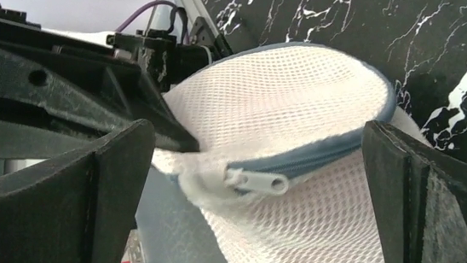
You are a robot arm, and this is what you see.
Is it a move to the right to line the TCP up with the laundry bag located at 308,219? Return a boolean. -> True
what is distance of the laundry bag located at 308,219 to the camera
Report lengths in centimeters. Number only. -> 16.2
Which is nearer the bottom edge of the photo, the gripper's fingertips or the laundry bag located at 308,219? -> The laundry bag located at 308,219
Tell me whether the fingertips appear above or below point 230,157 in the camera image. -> Above
